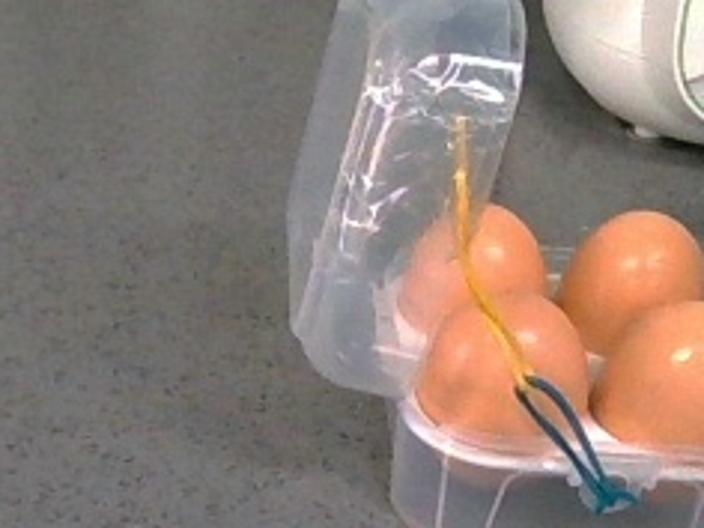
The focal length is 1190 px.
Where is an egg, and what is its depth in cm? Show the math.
Position in the image: (687, 377)
Edge pixels: (680, 302), (680, 445)
Size in the image = 445 - 302 = 143 px
Physical size ≈ 3.7 cm
Depth = focal length * physical size / size in the image = 1190 * 3.7 / 143 = 30.8 cm
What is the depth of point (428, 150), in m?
0.251
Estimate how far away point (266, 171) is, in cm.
51.1
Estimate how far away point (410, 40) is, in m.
0.242
